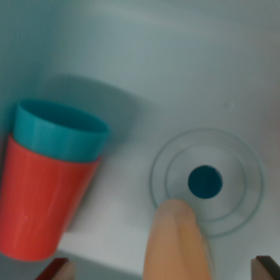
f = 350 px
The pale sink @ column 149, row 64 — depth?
About 18.1 cm.

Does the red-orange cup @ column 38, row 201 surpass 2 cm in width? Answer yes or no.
Yes.

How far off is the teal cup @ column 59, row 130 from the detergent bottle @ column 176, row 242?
About 6.6 cm.

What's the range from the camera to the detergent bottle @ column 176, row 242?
About 14.2 cm.

